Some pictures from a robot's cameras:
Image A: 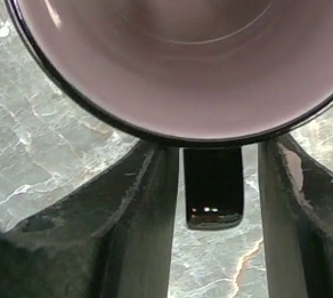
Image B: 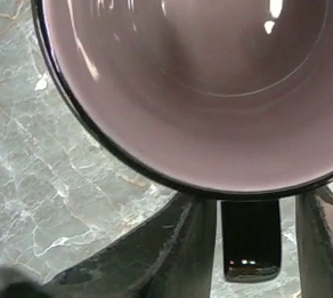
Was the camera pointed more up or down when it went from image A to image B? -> Up.
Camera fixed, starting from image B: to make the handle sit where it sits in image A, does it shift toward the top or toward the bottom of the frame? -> Toward the top.
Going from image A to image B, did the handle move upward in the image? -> No.
